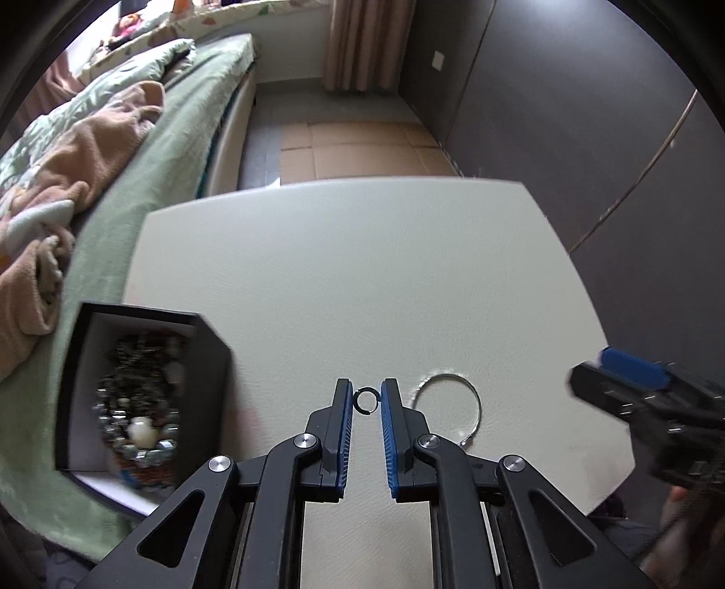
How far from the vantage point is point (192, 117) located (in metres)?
0.329

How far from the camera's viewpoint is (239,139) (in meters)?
0.718

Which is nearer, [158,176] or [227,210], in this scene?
[227,210]

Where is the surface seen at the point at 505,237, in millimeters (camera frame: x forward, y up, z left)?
(240, 75, -136)

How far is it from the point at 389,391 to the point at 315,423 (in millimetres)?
35

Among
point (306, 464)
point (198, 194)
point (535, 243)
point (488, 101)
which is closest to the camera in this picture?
point (306, 464)

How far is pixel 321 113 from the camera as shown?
1084 mm

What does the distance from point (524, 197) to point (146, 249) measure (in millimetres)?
408

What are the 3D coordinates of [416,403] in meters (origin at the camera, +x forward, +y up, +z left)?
(0.171, -0.057, -0.033)

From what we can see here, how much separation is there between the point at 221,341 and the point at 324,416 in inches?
3.62

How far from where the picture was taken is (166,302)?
17.7cm

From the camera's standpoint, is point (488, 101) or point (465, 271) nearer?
point (465, 271)

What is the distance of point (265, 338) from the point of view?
7.01 inches

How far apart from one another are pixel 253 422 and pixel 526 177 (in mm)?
849

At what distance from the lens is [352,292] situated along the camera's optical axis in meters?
0.199

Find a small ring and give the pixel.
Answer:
(366, 400)

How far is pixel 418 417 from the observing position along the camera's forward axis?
0.319 ft

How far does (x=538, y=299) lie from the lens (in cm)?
21.5

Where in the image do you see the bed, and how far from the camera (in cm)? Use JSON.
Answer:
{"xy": [181, 136], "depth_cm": 29.9}
